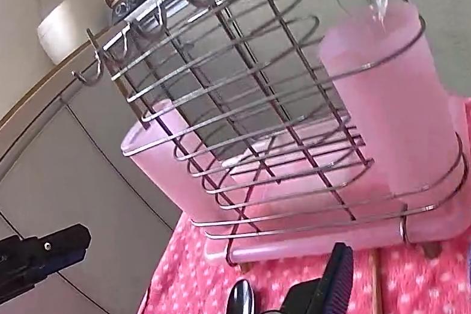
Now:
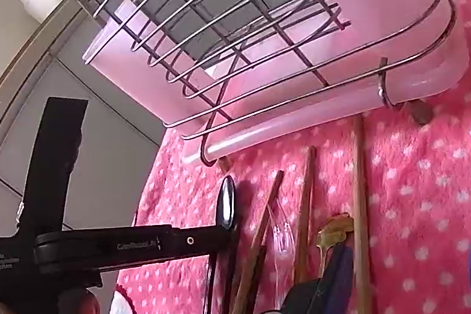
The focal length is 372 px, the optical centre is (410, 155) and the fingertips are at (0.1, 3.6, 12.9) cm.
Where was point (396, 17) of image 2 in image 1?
[422, 177]
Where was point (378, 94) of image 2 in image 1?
[399, 233]
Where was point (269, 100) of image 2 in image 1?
[299, 223]
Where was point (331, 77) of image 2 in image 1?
[359, 214]
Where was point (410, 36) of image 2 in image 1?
[431, 192]
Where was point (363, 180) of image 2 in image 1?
[380, 301]
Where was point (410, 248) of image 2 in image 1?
out of view
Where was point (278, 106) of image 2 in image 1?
[306, 229]
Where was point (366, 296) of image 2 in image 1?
out of view
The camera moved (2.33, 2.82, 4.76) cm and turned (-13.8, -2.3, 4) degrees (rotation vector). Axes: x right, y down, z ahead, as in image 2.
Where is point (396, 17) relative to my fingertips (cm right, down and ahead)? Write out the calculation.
In image 1: (422, 177)
Lens distortion: too large to triangulate
Depth by eye ≈ 18.7 cm
Right of the camera ≈ -0.7 cm
Down from the camera ≈ -7.3 cm
From the fingertips = (right, down, depth) - fingertips = (-0.7, -7.3, 18.7) - (0.1, 3.6, 12.9) = (-0.8, -10.9, 5.8) cm
Between the fingers? no
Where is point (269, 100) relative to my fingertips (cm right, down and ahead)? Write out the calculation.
In image 1: (299, 223)
Lens distortion: too large to triangulate
Depth by eye ≈ 25.6 cm
Right of the camera ≈ -10.3 cm
Down from the camera ≈ -4.0 cm
From the fingertips = (right, down, depth) - fingertips = (-10.3, -4.0, 25.6) - (0.1, 3.6, 12.9) = (-10.4, -7.6, 12.7) cm
Between the fingers? no
